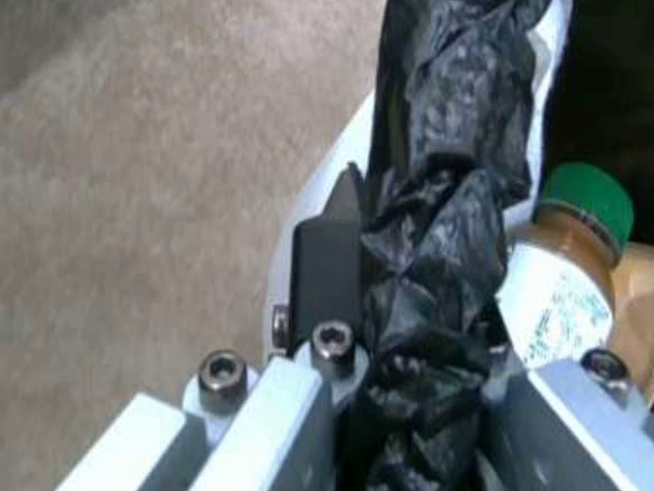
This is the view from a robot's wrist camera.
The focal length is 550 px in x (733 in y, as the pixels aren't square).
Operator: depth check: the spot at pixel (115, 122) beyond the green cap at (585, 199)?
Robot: Yep.
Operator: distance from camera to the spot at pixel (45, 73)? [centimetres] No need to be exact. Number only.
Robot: 49
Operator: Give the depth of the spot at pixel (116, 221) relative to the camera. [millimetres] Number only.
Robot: 469
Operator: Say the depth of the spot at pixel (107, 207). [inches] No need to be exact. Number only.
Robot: 19
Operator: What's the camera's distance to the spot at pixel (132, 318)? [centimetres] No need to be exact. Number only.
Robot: 45
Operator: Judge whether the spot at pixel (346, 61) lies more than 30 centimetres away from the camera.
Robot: Yep.
